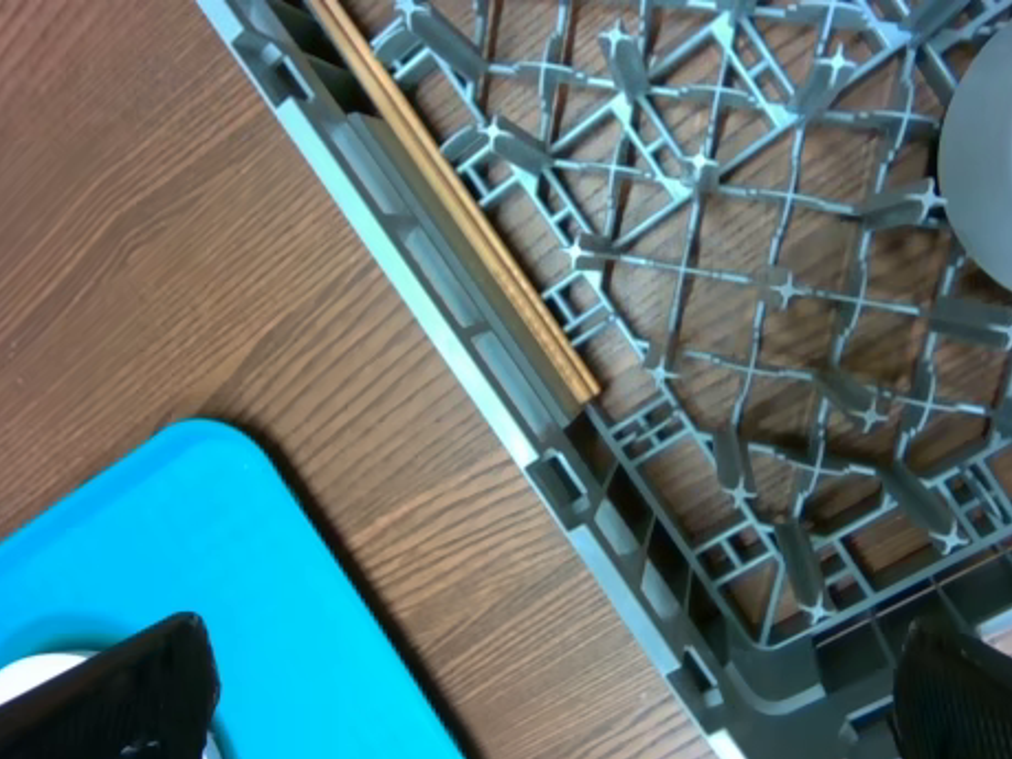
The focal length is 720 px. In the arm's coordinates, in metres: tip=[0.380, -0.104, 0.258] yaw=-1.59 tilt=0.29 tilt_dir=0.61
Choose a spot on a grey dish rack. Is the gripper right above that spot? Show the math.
Grey dish rack: pixel (775, 674)
Spot straight below the gripper: (649, 364)
Error right in the picture: about 0.064 m
Error up in the picture: about -0.134 m
Picture right, in the arm's axes = (cos(yaw), sin(yaw)) = (cos(-1.59), sin(-1.59)) = (-0.019, -1.000)
Picture up, in the arm's axes = (-sin(yaw), cos(yaw)) = (1.000, -0.019)
Move = error right * picture right + error up * picture up = 0.064 * (-0.019, -1.000) + (-0.134) * (1.000, -0.019) = (-0.135, -0.061) m
New position = tip + move = (0.380, -0.104) + (-0.135, -0.061) = (0.245, -0.165) m
Distance to move = sqrt((-0.135)^2 + (-0.061)^2) = 0.148 m
Lined up (within 0.02 m)? 0.148 >= 0.02, so no
